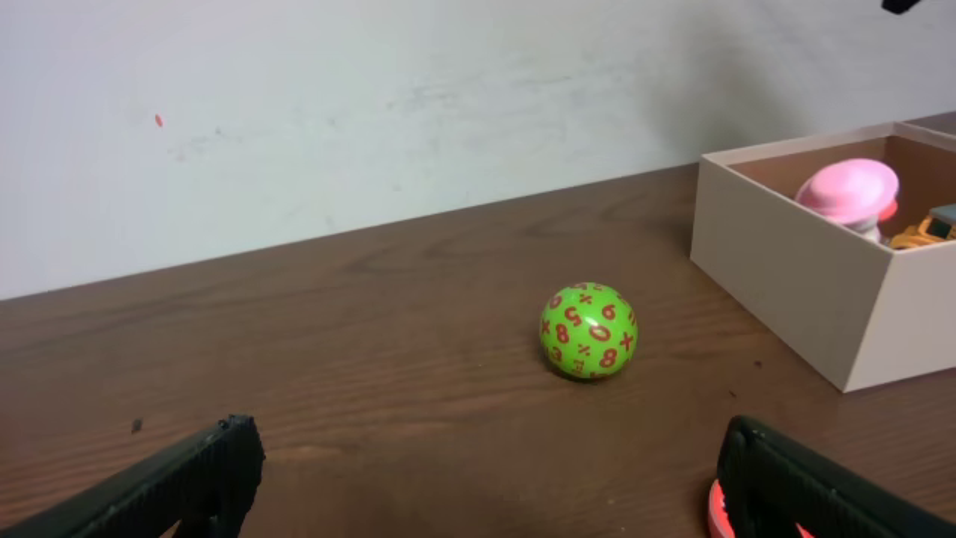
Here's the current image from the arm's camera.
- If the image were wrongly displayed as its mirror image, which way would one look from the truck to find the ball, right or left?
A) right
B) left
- A) right
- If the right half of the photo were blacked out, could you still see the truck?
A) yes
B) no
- B) no
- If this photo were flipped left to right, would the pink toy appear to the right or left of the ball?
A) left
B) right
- A) left
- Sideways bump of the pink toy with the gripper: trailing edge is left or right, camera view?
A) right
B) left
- B) left
